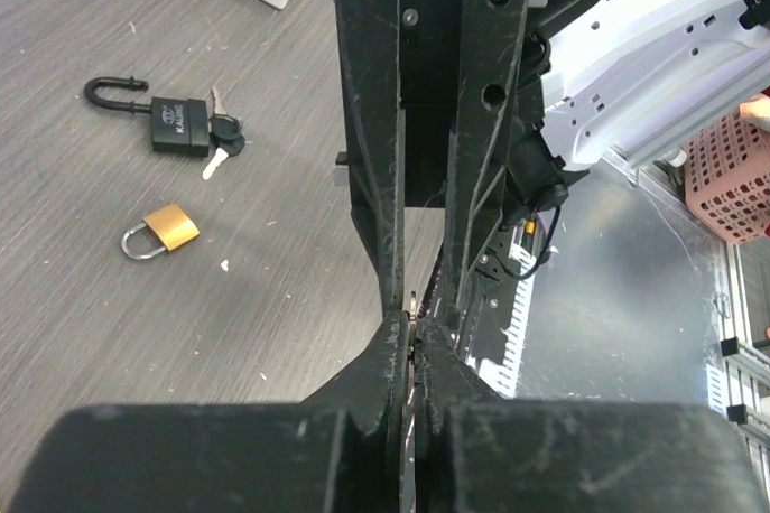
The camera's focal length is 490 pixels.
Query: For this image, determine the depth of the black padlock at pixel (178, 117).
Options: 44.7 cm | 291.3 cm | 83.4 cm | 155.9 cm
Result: 44.7 cm
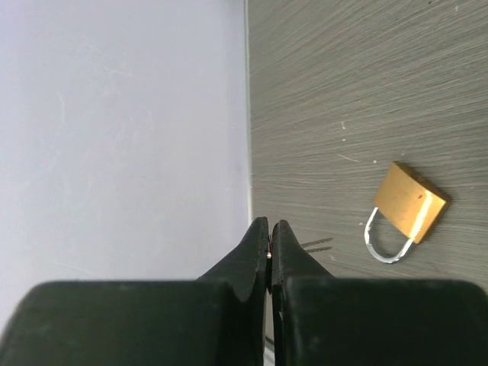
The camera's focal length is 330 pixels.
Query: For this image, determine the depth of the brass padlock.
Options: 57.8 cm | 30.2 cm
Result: 30.2 cm
